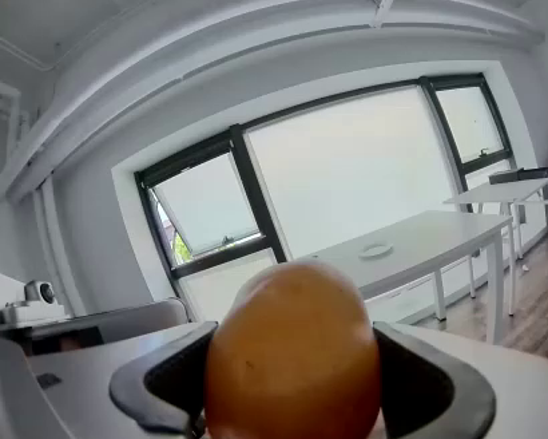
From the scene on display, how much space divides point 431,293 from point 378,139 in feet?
4.21

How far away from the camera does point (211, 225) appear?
1.75 meters

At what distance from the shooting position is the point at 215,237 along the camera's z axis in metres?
1.78

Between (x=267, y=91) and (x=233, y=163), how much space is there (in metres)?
0.60

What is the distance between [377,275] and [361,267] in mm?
114

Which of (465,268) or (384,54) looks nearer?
(384,54)

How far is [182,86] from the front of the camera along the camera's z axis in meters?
1.11

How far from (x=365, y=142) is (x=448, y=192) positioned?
87.5cm

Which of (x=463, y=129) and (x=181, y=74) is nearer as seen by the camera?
(x=181, y=74)

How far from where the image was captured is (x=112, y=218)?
4.151ft

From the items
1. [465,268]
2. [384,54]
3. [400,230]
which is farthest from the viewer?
[465,268]

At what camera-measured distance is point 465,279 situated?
3.791 ft

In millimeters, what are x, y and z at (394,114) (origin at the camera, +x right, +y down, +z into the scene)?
(987, -879, 1394)

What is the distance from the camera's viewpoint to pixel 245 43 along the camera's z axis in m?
0.89

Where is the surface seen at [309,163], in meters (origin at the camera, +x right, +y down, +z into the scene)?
(0.265, -0.422, 1.484)

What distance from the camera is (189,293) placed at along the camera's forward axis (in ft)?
5.28

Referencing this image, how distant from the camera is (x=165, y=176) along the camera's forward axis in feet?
4.97

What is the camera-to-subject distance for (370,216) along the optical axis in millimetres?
1466

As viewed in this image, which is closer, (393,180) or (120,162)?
(120,162)

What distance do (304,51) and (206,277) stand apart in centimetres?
180.5

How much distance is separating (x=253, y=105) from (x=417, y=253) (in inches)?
48.51

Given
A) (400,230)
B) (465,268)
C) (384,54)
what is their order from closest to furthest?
(400,230) → (384,54) → (465,268)

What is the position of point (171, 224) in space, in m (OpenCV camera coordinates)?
(-0.921, 0.041, 1.733)
